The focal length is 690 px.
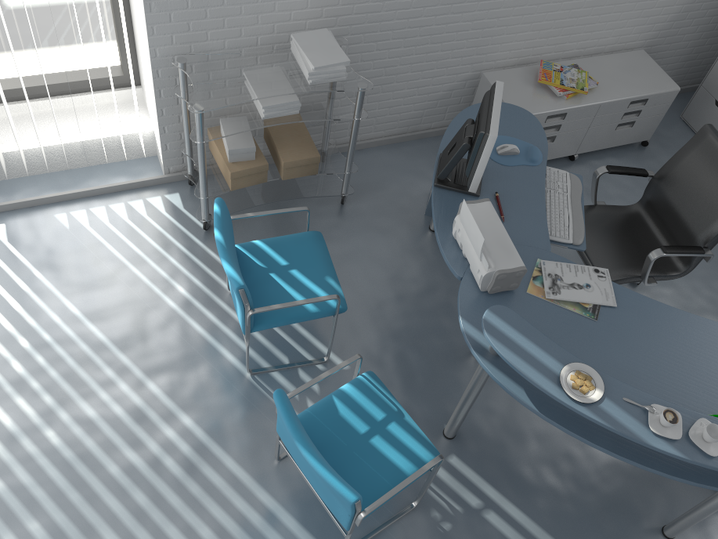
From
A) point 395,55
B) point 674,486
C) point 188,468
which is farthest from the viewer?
point 395,55

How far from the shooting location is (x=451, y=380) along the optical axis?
3.41 meters

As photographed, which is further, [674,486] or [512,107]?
[512,107]

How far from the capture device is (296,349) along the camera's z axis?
11.2 feet

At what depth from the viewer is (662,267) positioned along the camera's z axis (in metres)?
3.52

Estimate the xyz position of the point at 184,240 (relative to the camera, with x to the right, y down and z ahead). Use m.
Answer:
(-0.93, -0.15, 3.72)

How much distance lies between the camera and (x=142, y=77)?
3.85 metres

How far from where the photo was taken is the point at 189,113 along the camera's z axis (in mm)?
3563

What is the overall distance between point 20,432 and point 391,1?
2.71m

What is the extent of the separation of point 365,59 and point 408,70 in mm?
310

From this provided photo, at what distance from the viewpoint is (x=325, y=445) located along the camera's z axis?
2.70 m

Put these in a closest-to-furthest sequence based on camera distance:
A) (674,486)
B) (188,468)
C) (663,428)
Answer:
(663,428), (188,468), (674,486)

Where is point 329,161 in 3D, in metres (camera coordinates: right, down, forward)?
(-0.16, -0.59, 3.81)

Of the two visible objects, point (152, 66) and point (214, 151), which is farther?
point (214, 151)

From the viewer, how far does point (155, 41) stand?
10.7ft

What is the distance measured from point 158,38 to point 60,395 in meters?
1.70

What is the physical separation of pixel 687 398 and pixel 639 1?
2757mm

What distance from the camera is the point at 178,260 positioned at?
3635 millimetres

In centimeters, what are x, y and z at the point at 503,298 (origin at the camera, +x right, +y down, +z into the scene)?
(58, 12, 280)

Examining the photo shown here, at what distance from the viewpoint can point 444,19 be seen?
3.82m

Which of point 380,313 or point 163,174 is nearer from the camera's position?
point 380,313

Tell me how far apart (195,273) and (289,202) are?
72cm

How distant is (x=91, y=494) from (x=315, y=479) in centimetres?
100
